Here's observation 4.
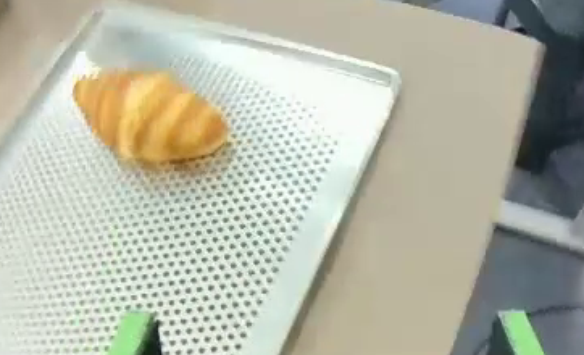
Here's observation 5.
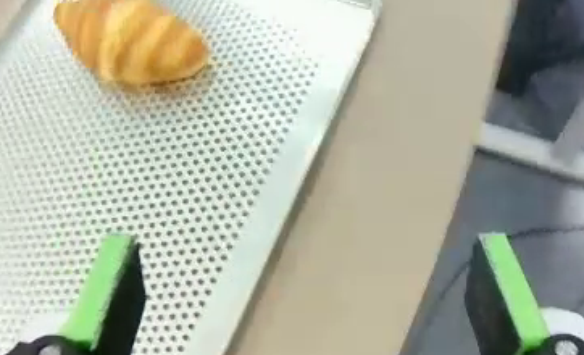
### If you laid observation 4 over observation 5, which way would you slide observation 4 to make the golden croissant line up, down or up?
up

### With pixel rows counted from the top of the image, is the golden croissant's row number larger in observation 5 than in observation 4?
no

